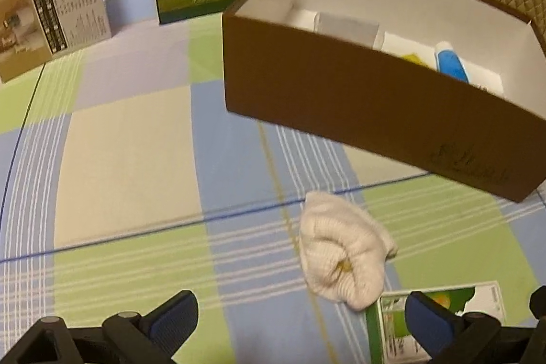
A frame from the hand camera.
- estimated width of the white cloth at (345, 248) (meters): 0.06
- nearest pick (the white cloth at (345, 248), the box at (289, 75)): white cloth
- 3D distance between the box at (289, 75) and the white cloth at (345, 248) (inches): 6
